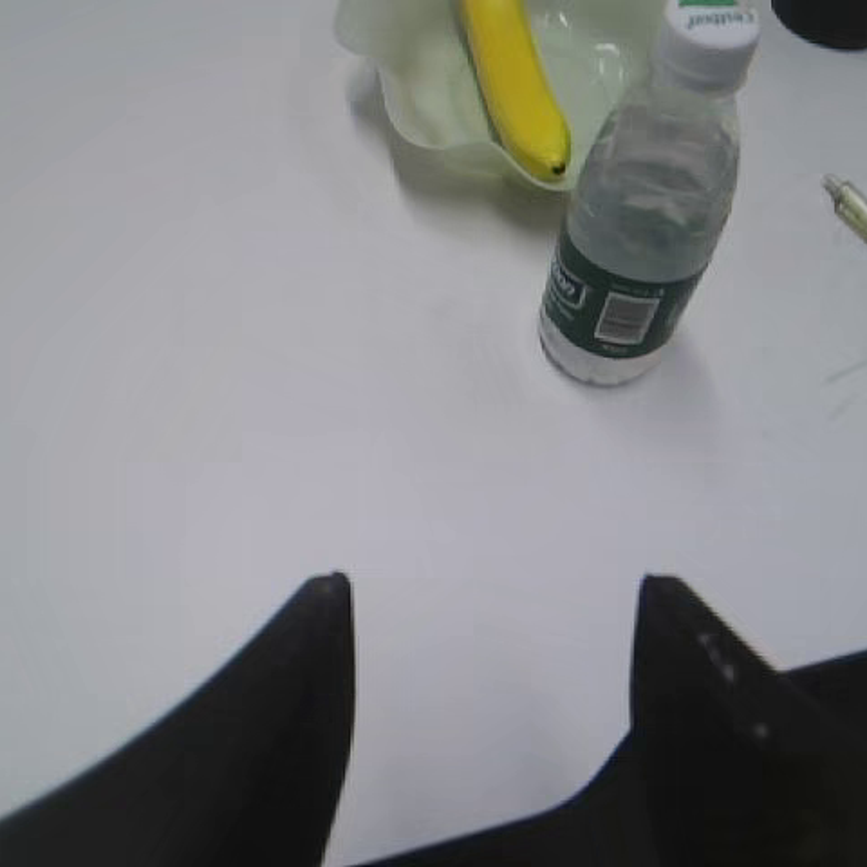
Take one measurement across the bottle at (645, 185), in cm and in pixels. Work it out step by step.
Real size ~ 5.4 cm
Edges: (586, 164), (727, 216)
Size in pixels = sqrt((727 - 586)**2 + (216 - 164)**2) = 150 px
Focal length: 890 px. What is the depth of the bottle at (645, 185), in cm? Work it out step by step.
Distance from the camera = focal length * real size / size in pixels = 890 * 5.4 / 150 = 32.0 cm
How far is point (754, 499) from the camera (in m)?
0.38
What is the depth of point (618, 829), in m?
0.31
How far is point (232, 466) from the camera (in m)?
0.37
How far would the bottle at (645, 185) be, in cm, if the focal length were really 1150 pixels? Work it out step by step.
Distance from the camera = focal length * real size / size in pixels = 1150 * 5.4 / 150 = 41.4 cm
